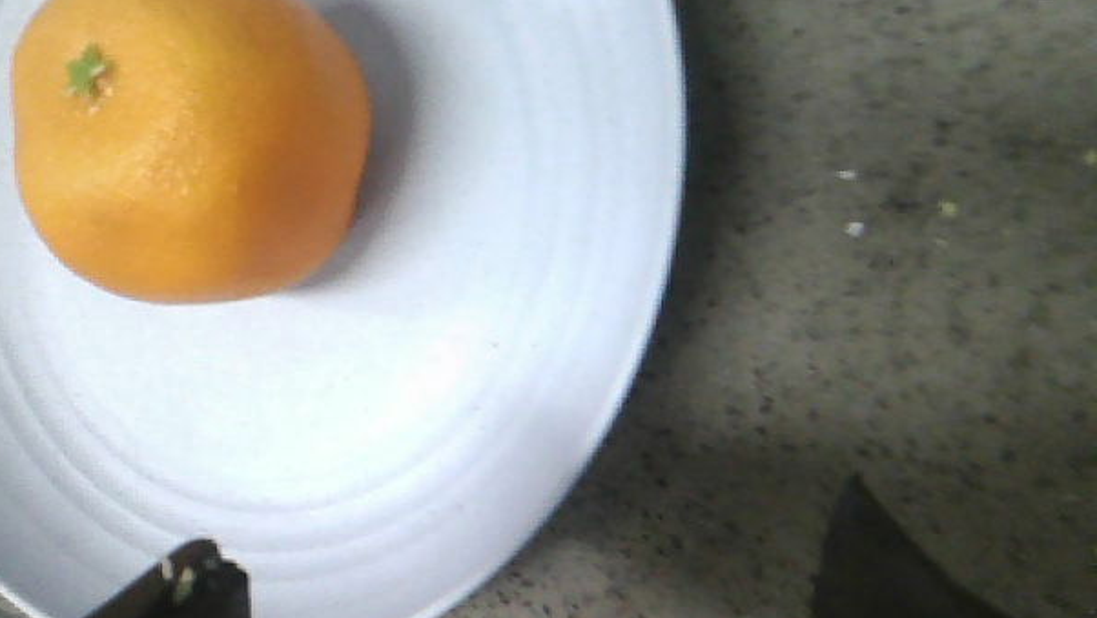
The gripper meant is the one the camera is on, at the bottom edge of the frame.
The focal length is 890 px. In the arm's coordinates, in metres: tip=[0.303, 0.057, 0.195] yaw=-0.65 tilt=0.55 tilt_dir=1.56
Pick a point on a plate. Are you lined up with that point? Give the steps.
Plate: at (374, 427)
Spot straight below the gripper: (659, 525)
Offset right in the picture ≈ -0.066 m
Offset up in the picture ≈ 0.023 m
Picture right, in the arm's axes = (cos(yaw), sin(yaw)) = (cos(-0.65), sin(-0.65)) = (0.796, -0.605)
Picture up, in the arm's axes = (-sin(yaw), cos(yaw)) = (0.605, 0.796)
Move = offset right * picture right + offset up * picture up = -0.066 * (0.796, -0.605) + 0.023 * (0.605, 0.796) = (-0.039, 0.058) m
Goal = tip + move = (0.303, 0.057) + (-0.039, 0.058) = (0.264, 0.115) m
Length of the move = sqrt((-0.039)^2 + 0.058^2) = 0.070 m
Lined up (within 0.02 m)? 0.070 >= 0.02, so no
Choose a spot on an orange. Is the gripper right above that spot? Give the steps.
Orange: at (192, 110)
Spot straight below the gripper: (659, 525)
Offset right in the picture ≈ -0.070 m
Offset up in the picture ≈ 0.080 m
Picture right, in the arm's axes = (cos(yaw), sin(yaw)) = (cos(-0.65), sin(-0.65)) = (0.796, -0.605)
Picture up, in the arm's axes = (-sin(yaw), cos(yaw)) = (0.605, 0.796)
Move = offset right * picture right + offset up * picture up = -0.070 * (0.796, -0.605) + 0.080 * (0.605, 0.796) = (-0.007, 0.106) m
Goal = tip + move = (0.303, 0.057) + (-0.007, 0.106) = (0.296, 0.163) m
Length of the move = sqrt((-0.007)^2 + 0.106^2) = 0.106 m
Lined up (within 0.02 m)? 0.106 >= 0.02, so no
